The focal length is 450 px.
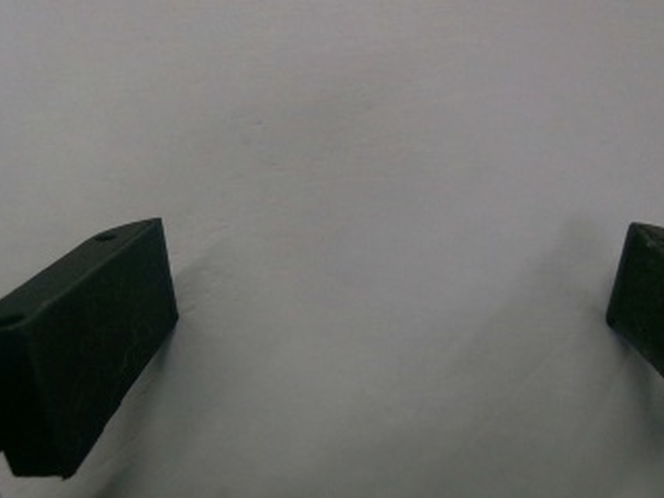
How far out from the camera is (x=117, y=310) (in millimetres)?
73

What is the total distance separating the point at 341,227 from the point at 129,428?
6.0 cm

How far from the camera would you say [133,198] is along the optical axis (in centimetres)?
11.1

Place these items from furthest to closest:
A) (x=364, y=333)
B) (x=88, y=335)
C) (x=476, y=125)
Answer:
(x=476, y=125)
(x=364, y=333)
(x=88, y=335)

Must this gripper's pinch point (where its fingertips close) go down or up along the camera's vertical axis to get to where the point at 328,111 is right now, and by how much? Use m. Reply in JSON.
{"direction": "up", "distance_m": 0.032}

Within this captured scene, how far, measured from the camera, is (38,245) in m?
0.107

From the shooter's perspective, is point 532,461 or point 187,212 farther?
point 187,212

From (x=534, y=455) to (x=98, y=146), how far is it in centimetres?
12.3

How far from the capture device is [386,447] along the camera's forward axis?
0.087m

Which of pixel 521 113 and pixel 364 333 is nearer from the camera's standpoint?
pixel 364 333

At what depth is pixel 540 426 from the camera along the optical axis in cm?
8.7

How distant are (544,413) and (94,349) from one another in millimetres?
82

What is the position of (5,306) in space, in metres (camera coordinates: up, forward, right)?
(-0.008, 0.062, -0.043)

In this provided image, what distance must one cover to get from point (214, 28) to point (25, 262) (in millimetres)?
81

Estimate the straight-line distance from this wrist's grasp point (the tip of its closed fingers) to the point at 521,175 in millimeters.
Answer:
38

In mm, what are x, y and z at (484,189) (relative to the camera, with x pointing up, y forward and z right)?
(15, 109, 38)

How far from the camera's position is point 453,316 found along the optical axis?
0.097m

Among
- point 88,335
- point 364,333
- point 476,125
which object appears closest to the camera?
point 88,335

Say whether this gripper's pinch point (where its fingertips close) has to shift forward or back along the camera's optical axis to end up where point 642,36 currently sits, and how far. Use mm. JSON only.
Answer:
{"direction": "forward", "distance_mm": 20}

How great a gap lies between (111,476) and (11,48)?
0.390 feet

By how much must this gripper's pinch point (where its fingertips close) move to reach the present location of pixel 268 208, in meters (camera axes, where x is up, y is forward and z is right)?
(0.005, 0.002, -0.027)

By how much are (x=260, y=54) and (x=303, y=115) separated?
0.082ft

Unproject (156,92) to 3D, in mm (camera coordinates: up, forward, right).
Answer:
(42, 124, -47)

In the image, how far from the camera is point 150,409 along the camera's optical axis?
0.301ft

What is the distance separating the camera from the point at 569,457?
0.277ft

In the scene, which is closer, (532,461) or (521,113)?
(532,461)

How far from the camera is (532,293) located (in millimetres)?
98
